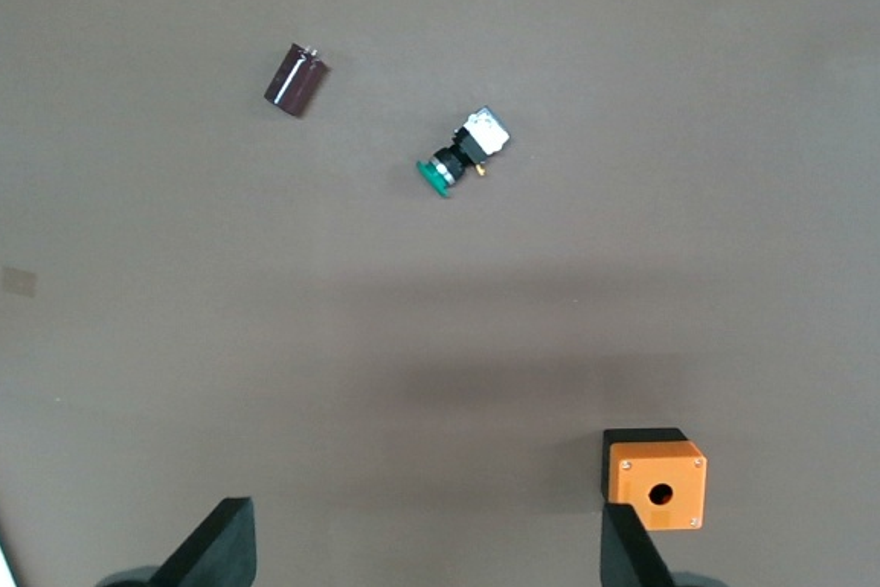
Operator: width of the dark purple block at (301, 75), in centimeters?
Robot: I'd estimate 3.2 centimeters.
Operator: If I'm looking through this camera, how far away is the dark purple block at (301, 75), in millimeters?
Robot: About 480 millimeters.
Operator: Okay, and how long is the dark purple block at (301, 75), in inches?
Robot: I make the dark purple block at (301, 75) about 2.3 inches.
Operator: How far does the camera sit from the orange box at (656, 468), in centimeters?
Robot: Roughly 51.7 centimeters.
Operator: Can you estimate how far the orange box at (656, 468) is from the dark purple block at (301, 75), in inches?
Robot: Around 17.7 inches.
